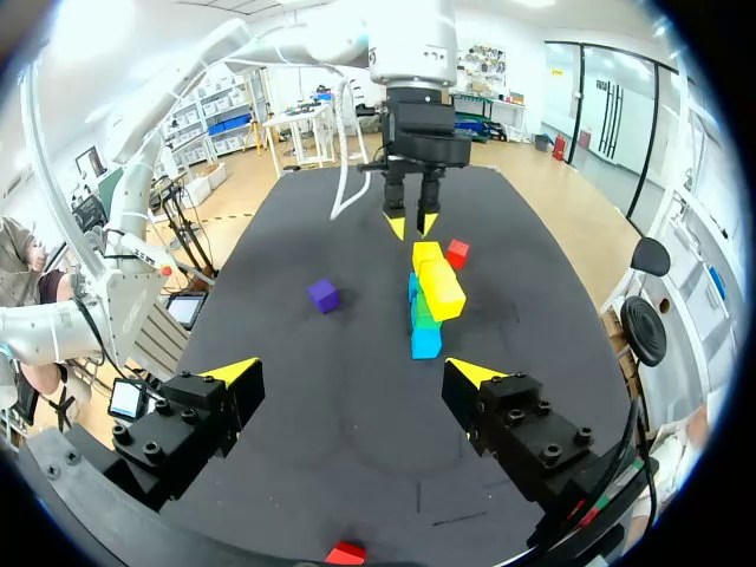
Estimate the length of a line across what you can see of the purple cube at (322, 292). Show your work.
Actual size ≈ 4.4 cm
Opposite edges: (317, 281), (332, 310)
Size in pixels = √((332 − 317)² + (310 − 281)²) = 33 px
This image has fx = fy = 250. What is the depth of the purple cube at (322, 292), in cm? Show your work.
Depth = focal length × actual size ÷ size in pixels = 250 × 4.4 ÷ 33 = 33.3 cm
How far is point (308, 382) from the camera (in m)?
0.274
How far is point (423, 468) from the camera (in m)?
0.193
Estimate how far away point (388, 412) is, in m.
0.242
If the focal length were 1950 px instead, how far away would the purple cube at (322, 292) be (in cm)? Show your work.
Depth = focal length × actual size ÷ size in pixels = 1950 × 4.4 ÷ 33 = 260.0 cm
